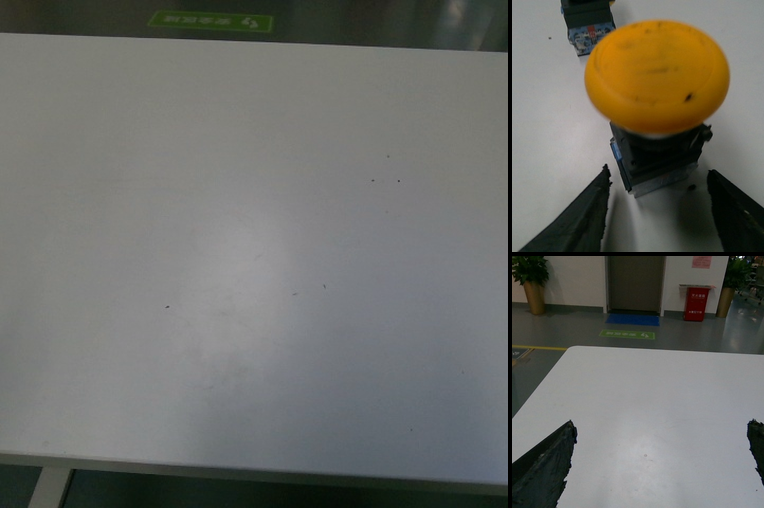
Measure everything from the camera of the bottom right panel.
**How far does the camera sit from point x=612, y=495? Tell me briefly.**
Maybe 26.8 cm.

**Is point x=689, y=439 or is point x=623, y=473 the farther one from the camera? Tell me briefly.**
Point x=689, y=439, I'd say.

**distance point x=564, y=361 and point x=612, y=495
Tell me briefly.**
Around 44.2 cm.

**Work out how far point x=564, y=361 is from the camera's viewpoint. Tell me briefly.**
Around 61.5 cm.

